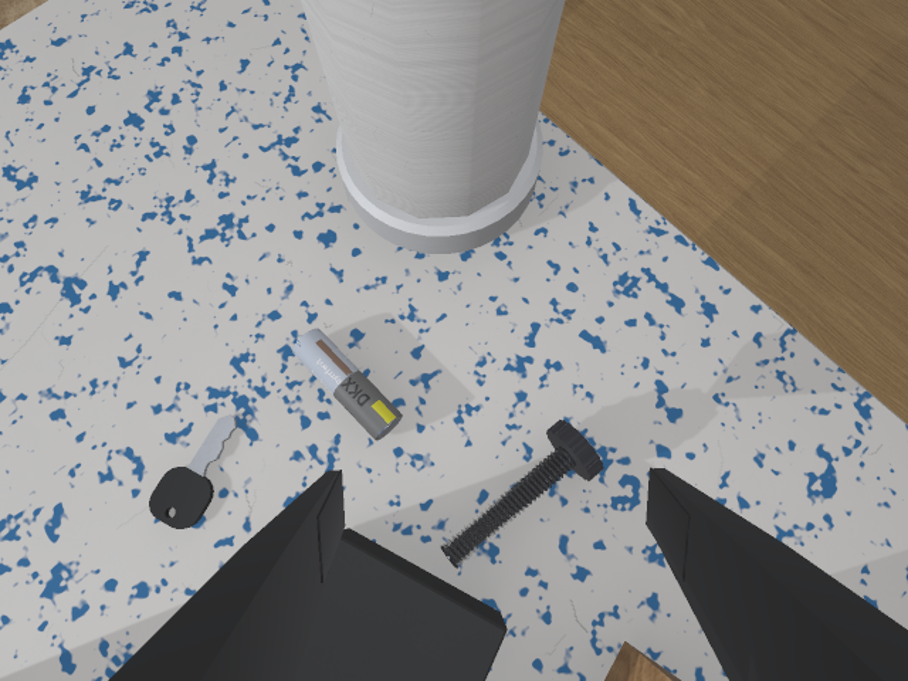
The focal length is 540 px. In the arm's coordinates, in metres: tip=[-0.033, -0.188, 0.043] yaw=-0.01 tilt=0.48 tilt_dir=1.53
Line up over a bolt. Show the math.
Bolt: at (529, 487)
Where the gripper would land: (483, 496)
Offset right in the image ≈ 0.016 m
Offset up in the image ≈ 0.003 m
Image right, in the arm's axes = (cos(yaw), sin(yaw)) = (cos(-0.01), sin(-0.01)) = (1.000, -0.010)
Image up, in the arm's axes = (-sin(yaw), cos(yaw)) = (0.010, 1.000)
Move = offset right × image right + offset up × image up = 0.016 × (1.000, -0.010) + 0.003 × (0.010, 1.000) = (0.016, 0.003) m
New position = tip + move = (-0.033, -0.188) + (0.016, 0.003) = (-0.017, -0.185) m
Length of the move = √(0.016² + 0.003²) = 0.016 m
Lined up before the move (within 0.02 m)? 0.016 < 0.02, so yes
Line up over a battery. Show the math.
Battery: at (346, 383)
Where the gripper would land: (483, 496)
Offset right in the image ≈ -0.052 m
Offset up in the image ≈ 0.042 m
Image right, in the arm's axes = (cos(yaw), sin(yaw)) = (cos(-0.01), sin(-0.01)) = (1.000, -0.010)
Image up, in the arm's axes = (-sin(yaw), cos(yaw)) = (0.010, 1.000)
Move = offset right × image right + offset up × image up = -0.052 × (1.000, -0.010) + 0.042 × (0.010, 1.000) = (-0.052, 0.043) m
New position = tip + move = (-0.033, -0.188) + (-0.052, 0.043) = (-0.085, -0.145) m
Length of the move = √((-0.052)² + 0.043²) = 0.067 m
Lined up before the move (within 0.02 m)? 0.067 ≥ 0.02, so no
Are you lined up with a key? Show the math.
Key: at (190, 481)
Where the gripper would land: (483, 496)
Offset right in the image ≈ -0.113 m
Offset up in the image ≈ 0.007 m
Image right, in the arm's axes = (cos(yaw), sin(yaw)) = (cos(-0.01), sin(-0.01)) = (1.000, -0.010)
Image up, in the arm's axes = (-sin(yaw), cos(yaw)) = (0.010, 1.000)
Move = offset right × image right + offset up × image up = -0.113 × (1.000, -0.010) + 0.007 × (0.010, 1.000) = (-0.113, 0.008) m
New position = tip + move = (-0.033, -0.188) + (-0.113, 0.008) = (-0.146, -0.180) m
Length of the move = √((-0.113)² + 0.008²) = 0.113 m
Lined up (within 0.02 m)? 0.113 ≥ 0.02, so no
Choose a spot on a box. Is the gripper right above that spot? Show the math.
Box: at (396, 622)
Where the gripper would land: (483, 496)
Offset right in the image ≈ -0.031 m
Offset up in the image ≈ -0.038 m
Image right, in the arm's axes = (cos(yaw), sin(yaw)) = (cos(-0.01), sin(-0.01)) = (1.000, -0.010)
Image up, in the arm's axes = (-sin(yaw), cos(yaw)) = (0.010, 1.000)
Move = offset right × image right + offset up × image up = -0.031 × (1.000, -0.010) + (-0.038) × (0.010, 1.000) = (-0.031, -0.038) m
New position = tip + move = (-0.033, -0.188) + (-0.031, -0.038) = (-0.064, -0.226) m
Length of the move = √((-0.031)² + (-0.038)²) = 0.049 m
Lined up (within 0.02 m)? 0.049 ≥ 0.02, so no
